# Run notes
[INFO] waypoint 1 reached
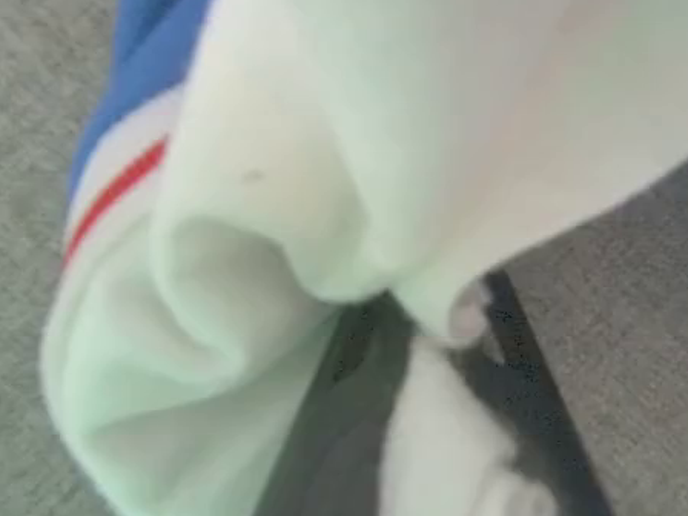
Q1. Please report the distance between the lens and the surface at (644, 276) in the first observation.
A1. 10.0 cm

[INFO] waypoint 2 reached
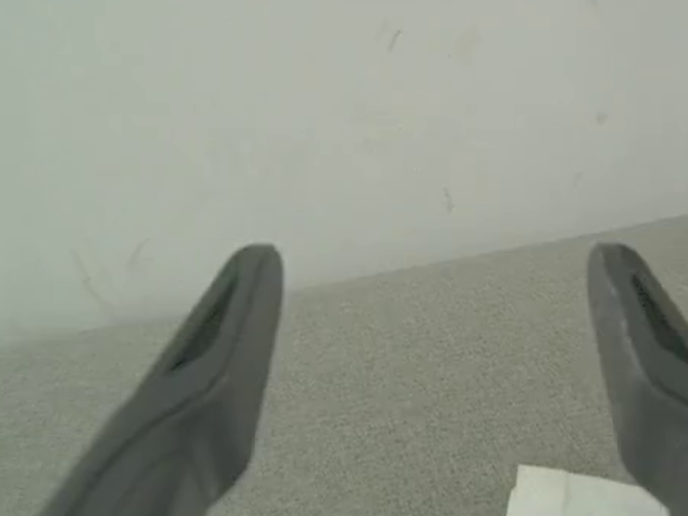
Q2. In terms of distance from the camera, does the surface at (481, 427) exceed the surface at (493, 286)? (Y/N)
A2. N

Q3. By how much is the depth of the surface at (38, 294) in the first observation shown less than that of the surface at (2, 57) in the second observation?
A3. 39.2 cm

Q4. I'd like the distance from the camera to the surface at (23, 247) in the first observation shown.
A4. 10.4 cm

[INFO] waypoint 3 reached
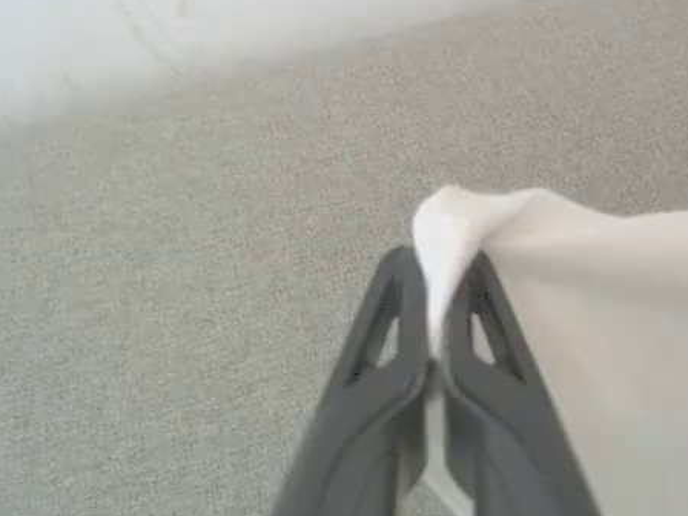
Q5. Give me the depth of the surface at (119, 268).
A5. 35.9 cm

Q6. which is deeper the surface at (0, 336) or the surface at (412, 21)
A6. the surface at (412, 21)

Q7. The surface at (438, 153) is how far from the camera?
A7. 35.9 cm

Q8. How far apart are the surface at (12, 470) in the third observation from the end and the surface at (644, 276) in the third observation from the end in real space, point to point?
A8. 8.5 cm

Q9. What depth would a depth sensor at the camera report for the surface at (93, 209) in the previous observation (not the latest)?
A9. 55.3 cm

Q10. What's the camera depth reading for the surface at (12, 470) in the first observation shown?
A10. 10.6 cm

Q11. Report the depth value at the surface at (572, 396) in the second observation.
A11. 32.6 cm

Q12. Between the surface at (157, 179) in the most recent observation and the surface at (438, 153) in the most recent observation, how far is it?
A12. 14.1 cm

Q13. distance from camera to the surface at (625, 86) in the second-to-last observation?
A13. 54.9 cm

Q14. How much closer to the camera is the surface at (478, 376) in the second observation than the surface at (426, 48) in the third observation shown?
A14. 7.0 cm

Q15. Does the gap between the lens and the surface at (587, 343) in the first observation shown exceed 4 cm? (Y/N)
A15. Y

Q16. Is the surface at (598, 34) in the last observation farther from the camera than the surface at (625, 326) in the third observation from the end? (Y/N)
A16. Y

